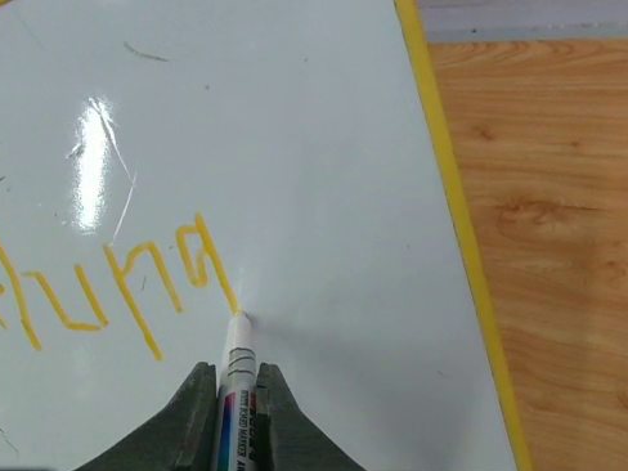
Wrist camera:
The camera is 314 millimetres above the tabletop.
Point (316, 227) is 165 millimetres above the tabletop.
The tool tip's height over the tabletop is 182 millimetres.
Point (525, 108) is 0 millimetres above the tabletop.
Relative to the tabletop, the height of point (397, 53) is 197 millimetres.
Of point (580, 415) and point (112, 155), point (580, 415) is lower.
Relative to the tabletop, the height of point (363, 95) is 191 millimetres.
